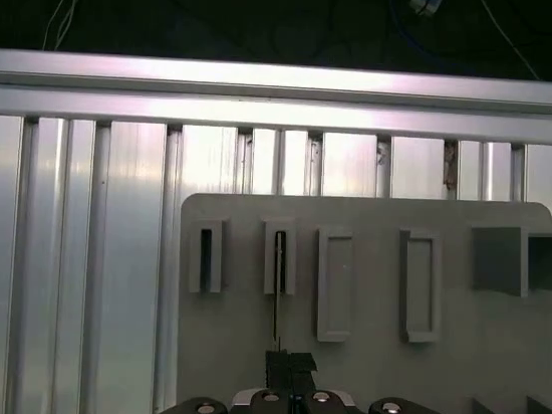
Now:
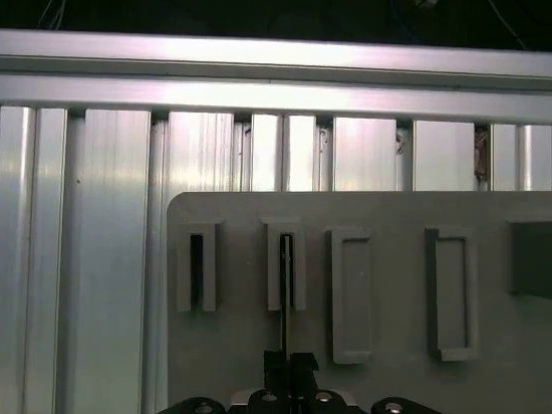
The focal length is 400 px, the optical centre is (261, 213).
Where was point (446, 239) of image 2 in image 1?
[416, 240]
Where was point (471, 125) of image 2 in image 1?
[441, 141]
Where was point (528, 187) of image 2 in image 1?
[489, 196]
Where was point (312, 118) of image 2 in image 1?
[305, 132]
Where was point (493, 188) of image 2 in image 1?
[459, 196]
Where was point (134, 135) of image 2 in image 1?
[153, 144]
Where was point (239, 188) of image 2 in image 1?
[241, 191]
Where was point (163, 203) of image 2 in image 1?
[176, 203]
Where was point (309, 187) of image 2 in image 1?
[301, 191]
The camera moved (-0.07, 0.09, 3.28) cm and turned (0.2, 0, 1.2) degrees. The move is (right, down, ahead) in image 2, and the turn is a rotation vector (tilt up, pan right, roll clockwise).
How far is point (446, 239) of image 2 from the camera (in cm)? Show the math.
Match in image 1: (416, 240)
Lens distortion: small
With the camera's turn undone = (416, 240) rotated by (-0.2, 0, -1.2) degrees = (417, 238)
Parallax in x = 417 - 446 = -29 px
Pixels from centre = 417 - 261 = 156 px
Depth = (focal length * move right - pixels from centre * move ahead) / parallax = (400 * (-0.07) - 156 * 3.28) / (-29) = (-28 - 511.68) / (-29) = -539.68 / (-29) = 18.6 cm
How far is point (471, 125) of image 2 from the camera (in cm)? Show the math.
Match in image 1: (441, 141)
Lens distortion: small
With the camera's turn undone = (441, 141) rotated by (-0.2, 0, -1.2) degrees = (439, 139)
Parallax in x = 439 - 471 = -32 px
Pixels from centre = 439 - 261 = 178 px
Depth = (focal length * move right - pixels from centre * move ahead) / parallax = (400 * (-0.07) - 178 * 3.28) / (-32) = (-28 - 583.84) / (-32) = -611.84 / (-32) = 19.1 cm
